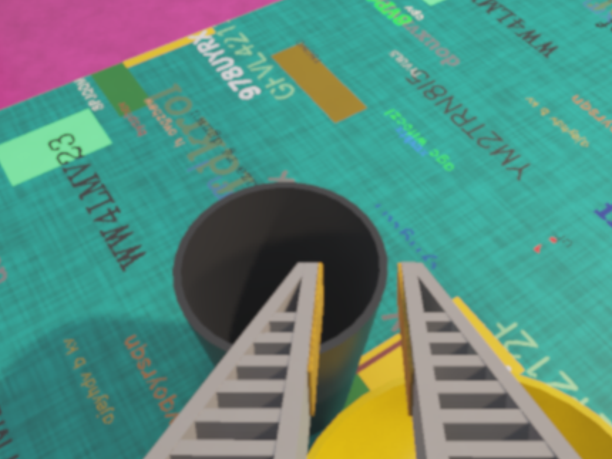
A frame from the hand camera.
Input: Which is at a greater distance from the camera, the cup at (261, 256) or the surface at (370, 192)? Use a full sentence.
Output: Depth comparison of the cup at (261, 256) and the surface at (370, 192): the farther is the surface at (370, 192).
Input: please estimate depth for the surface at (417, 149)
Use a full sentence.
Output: Relative to the camera, the surface at (417, 149) sits at a depth of 42.5cm.
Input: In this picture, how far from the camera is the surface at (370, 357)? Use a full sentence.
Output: Judging by eye, the surface at (370, 357) is 34.4cm from the camera.
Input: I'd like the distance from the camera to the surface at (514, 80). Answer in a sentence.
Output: The distance between the camera and the surface at (514, 80) comes out to 46.0cm.
